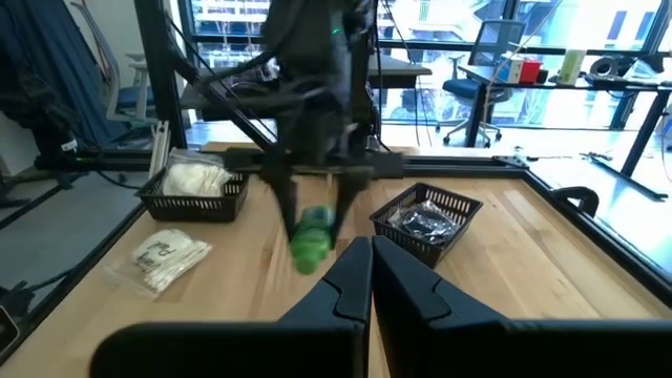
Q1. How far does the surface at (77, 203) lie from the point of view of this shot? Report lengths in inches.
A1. approx. 83 in

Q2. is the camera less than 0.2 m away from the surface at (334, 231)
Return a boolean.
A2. false

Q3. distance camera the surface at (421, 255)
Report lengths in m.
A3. approx. 0.45 m

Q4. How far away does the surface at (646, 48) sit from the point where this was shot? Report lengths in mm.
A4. approx. 3349 mm

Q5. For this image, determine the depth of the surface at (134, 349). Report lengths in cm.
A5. approx. 4 cm

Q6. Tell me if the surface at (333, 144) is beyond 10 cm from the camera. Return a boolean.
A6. true

